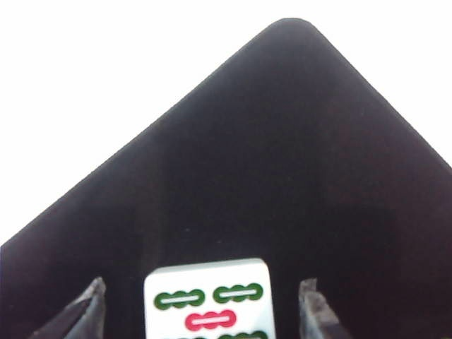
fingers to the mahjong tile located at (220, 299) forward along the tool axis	11 millimeters.
